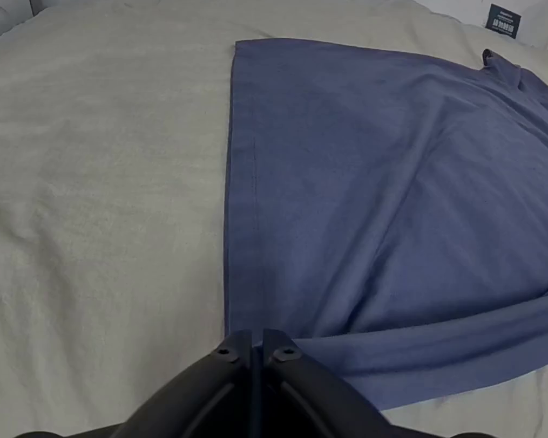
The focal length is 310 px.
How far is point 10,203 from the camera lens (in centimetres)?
19.4

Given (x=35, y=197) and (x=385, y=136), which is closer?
(x=35, y=197)

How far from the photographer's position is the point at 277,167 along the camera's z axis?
236 mm

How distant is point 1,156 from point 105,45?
277 millimetres

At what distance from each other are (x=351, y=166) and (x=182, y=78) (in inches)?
8.77

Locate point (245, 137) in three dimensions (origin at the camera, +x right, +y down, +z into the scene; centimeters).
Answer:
(-2.4, -7.0, 25.8)

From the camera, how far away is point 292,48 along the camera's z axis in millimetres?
386

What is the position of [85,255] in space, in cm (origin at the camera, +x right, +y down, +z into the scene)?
(-12.4, 2.6, 17.7)

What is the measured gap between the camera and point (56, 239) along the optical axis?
7.14 inches

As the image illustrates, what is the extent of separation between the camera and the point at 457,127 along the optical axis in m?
0.29

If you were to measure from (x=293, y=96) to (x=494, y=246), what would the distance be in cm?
23.5

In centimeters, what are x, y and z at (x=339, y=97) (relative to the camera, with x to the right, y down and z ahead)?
(7.2, -12.9, 30.7)

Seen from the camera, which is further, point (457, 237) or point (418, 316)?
point (457, 237)

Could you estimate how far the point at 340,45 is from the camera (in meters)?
0.41

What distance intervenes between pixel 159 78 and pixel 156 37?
0.16 m

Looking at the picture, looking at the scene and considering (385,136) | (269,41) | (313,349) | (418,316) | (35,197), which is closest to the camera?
(313,349)

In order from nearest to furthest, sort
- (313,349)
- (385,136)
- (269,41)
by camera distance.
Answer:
(313,349) < (385,136) < (269,41)

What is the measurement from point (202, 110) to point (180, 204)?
11.9cm

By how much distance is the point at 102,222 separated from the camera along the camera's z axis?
19.5cm

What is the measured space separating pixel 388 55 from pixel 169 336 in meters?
0.46

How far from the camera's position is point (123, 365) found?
14.1 cm

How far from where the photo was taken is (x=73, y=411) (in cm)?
12.0
